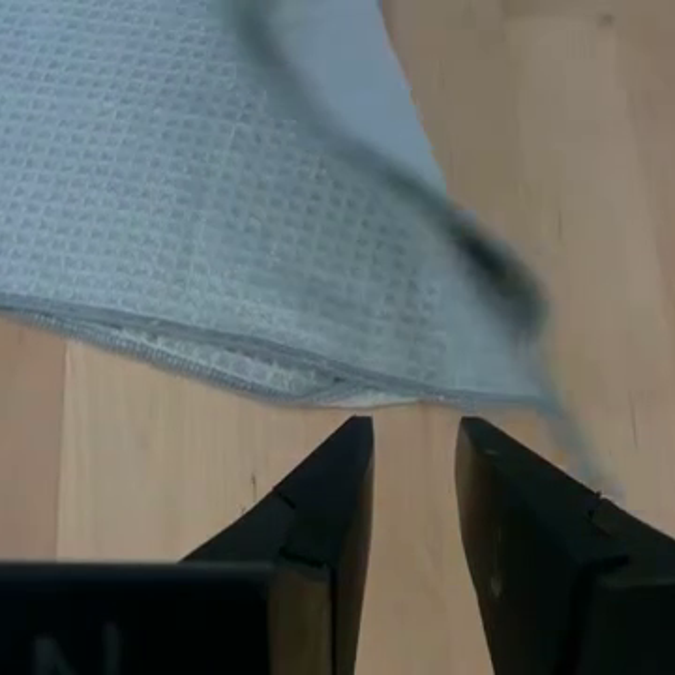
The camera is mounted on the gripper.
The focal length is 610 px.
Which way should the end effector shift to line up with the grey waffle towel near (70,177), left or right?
left
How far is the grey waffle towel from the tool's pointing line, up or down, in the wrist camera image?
3.4 cm up
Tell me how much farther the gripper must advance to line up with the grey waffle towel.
about 17.0 cm
